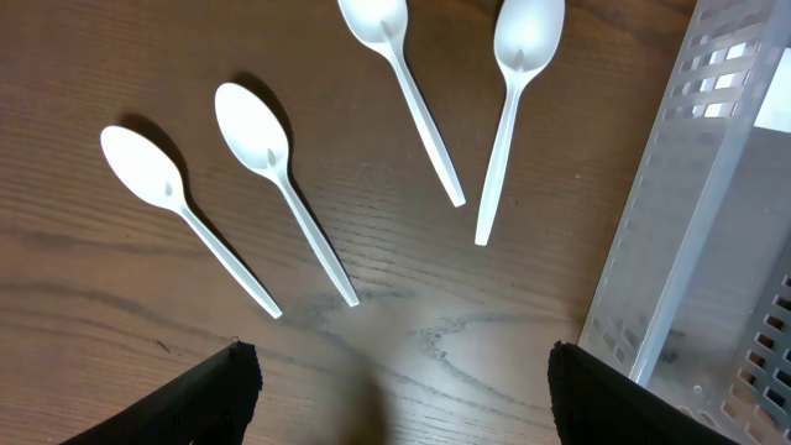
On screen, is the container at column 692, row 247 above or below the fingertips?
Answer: Above
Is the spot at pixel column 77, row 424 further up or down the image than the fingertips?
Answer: Down
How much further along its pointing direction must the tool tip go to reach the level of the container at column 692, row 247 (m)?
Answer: Approx. 0.084m
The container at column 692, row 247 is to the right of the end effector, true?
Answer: Yes
